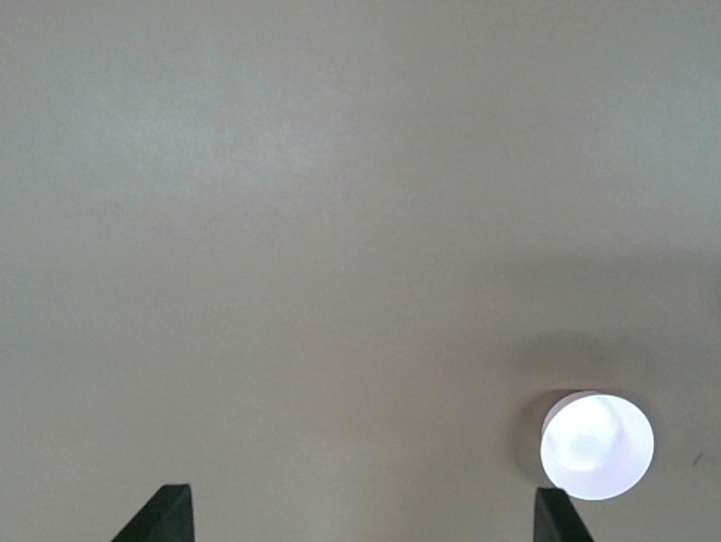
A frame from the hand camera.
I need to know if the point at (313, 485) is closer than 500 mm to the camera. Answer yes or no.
no

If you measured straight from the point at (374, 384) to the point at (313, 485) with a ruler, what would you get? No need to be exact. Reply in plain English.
Roughly 142 mm.

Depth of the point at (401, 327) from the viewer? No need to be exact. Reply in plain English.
Depth: 622 mm.

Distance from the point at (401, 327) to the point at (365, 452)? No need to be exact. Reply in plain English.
152 mm

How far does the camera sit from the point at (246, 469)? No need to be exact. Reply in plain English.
Close to 660 mm.

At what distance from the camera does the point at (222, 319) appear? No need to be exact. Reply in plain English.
The depth is 636 mm.

